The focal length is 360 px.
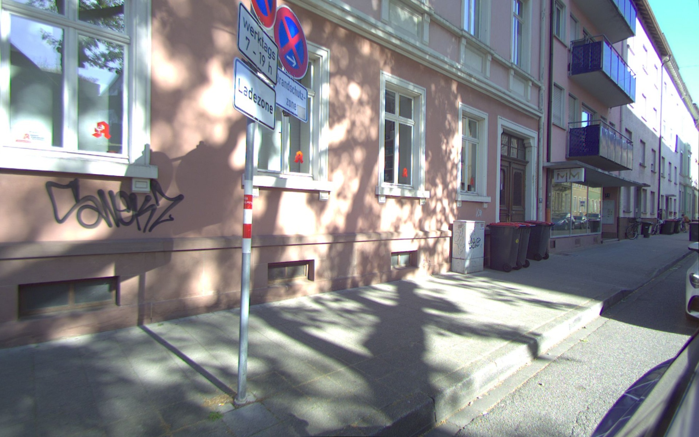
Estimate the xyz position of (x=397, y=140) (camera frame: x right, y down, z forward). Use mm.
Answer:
(1112, -1500, 7673)

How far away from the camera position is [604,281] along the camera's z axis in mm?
7385

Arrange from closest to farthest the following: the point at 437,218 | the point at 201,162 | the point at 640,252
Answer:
the point at 201,162 → the point at 437,218 → the point at 640,252

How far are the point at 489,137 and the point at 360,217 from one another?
4.76m

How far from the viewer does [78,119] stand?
371 cm

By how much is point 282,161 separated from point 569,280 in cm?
590

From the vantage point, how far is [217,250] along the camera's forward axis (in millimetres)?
4417

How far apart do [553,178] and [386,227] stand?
8096mm

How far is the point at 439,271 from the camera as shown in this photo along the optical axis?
24.3 feet

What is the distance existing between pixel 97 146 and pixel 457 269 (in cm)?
662

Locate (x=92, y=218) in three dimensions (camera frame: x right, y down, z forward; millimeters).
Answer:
(-2537, 43, 3627)

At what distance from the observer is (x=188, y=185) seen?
4207 millimetres

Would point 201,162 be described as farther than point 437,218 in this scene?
No

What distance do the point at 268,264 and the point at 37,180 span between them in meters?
2.55

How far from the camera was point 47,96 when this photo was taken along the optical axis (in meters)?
3.84

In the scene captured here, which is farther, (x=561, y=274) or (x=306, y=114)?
(x=561, y=274)

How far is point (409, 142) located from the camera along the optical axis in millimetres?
7353

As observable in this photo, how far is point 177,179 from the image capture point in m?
4.17

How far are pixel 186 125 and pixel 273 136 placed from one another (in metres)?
1.63

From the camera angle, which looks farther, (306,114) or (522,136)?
(522,136)

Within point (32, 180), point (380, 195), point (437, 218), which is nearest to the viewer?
point (32, 180)

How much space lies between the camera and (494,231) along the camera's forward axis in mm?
8294

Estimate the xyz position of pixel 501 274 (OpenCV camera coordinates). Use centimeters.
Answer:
(322, 119, 742)
